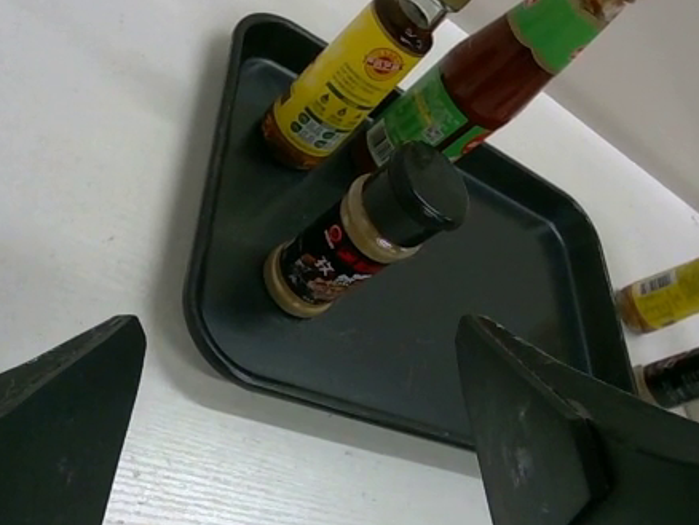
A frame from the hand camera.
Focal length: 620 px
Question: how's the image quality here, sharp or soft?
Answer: A bit soft and grainy

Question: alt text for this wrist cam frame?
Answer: Condiment bottles and a spice jar stand on a black tray on a white surface, with dark gripper fingers in the foreground.

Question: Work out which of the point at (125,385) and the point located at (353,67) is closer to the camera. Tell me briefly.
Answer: That's the point at (125,385).

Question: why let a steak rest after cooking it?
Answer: Resting lets the meat hold on to more of its juices when it's cut.

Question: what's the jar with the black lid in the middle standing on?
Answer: The black tray

